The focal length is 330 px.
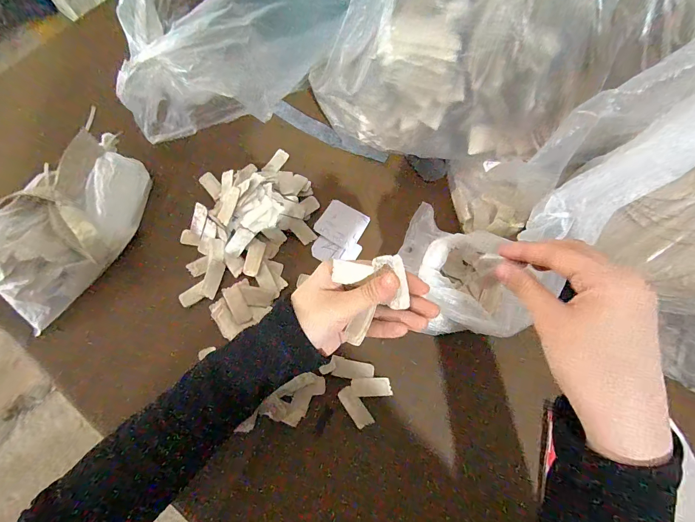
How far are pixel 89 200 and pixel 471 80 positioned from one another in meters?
0.410

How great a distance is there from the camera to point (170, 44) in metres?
0.298

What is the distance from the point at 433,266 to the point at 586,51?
0.213 m

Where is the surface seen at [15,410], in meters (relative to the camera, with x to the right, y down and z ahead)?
(-0.961, 0.433, 0.965)

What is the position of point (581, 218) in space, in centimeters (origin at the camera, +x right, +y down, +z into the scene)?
(18.8, -3.4, 26.7)

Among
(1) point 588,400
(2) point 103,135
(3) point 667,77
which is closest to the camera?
(1) point 588,400

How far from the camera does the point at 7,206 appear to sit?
1.127 ft

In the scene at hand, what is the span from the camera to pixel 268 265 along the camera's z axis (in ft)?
1.234

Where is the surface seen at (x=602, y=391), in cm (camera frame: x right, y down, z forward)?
(14.2, 7.3, 18.6)

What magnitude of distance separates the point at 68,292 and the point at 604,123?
0.518 metres

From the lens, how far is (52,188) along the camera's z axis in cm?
36.0

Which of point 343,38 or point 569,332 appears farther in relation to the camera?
point 343,38

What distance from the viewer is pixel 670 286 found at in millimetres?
247

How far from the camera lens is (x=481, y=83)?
1.015ft

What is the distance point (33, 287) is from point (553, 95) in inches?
21.15

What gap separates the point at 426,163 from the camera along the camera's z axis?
414 mm

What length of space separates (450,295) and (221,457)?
0.865 feet

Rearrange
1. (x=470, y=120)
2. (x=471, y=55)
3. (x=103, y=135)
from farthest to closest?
(x=103, y=135), (x=470, y=120), (x=471, y=55)

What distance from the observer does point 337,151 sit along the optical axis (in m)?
0.423

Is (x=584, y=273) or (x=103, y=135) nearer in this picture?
(x=584, y=273)

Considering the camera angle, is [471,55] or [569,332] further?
[471,55]

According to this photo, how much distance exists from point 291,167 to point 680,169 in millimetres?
356

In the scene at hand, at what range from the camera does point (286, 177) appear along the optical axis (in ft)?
1.339
